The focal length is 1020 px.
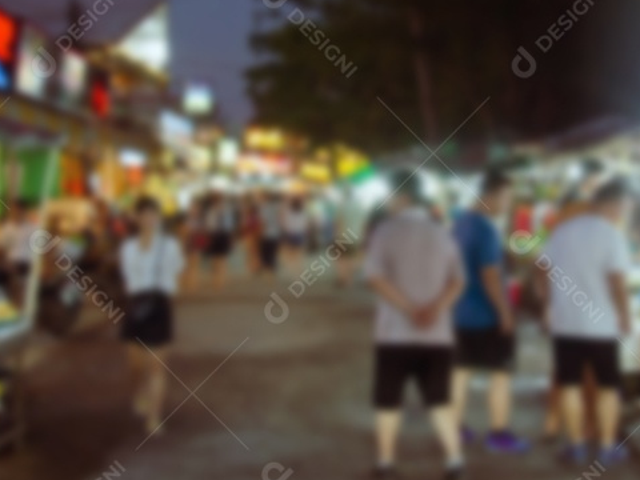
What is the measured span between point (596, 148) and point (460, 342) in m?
6.51

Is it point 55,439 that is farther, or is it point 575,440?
point 55,439

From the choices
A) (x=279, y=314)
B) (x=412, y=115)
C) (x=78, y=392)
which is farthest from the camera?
(x=412, y=115)

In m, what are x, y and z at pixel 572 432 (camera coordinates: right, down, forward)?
(1.75, 1.33, 7.05)

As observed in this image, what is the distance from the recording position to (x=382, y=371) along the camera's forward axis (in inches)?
261

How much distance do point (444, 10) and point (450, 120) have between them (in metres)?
6.14

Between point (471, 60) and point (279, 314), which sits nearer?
point (279, 314)

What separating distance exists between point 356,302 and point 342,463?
11705 mm

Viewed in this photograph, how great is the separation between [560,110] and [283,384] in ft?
47.4

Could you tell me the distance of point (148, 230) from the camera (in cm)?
810

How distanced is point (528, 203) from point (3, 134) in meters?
13.0

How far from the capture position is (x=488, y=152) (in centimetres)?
1873

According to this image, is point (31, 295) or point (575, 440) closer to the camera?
point (575, 440)

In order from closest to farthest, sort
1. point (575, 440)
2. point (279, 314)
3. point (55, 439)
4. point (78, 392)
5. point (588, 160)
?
point (575, 440)
point (55, 439)
point (78, 392)
point (588, 160)
point (279, 314)

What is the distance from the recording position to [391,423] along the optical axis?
6.65 meters

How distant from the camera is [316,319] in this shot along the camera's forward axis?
15879 millimetres

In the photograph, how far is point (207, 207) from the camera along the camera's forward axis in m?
22.6

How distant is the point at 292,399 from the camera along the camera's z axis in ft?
31.1

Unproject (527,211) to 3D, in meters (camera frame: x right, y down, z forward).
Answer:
(3.61, -0.49, 17.54)

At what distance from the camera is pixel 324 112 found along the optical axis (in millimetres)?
42286

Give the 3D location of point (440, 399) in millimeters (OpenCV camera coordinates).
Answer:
(779, 1014, 6588)

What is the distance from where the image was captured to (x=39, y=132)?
8.94m

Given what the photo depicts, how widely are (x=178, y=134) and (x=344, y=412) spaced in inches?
1124
